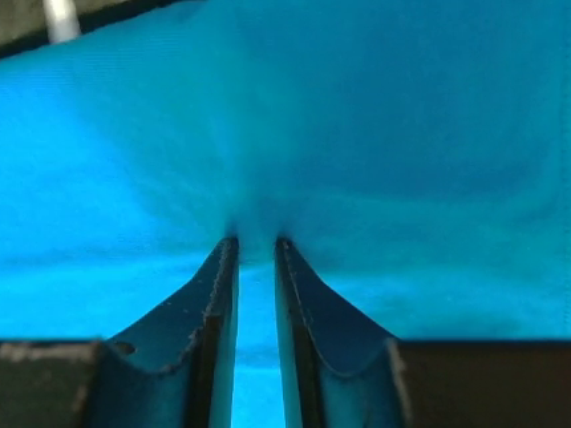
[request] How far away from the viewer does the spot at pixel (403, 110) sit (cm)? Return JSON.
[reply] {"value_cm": 11.9}
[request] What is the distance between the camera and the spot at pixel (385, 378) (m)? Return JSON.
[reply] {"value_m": 0.037}
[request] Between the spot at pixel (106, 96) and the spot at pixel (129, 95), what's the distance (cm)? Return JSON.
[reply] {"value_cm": 0.6}
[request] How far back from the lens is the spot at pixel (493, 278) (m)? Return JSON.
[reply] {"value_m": 0.147}
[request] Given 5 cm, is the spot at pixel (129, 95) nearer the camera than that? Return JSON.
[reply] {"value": false}
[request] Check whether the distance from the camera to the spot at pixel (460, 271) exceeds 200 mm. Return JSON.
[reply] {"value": false}
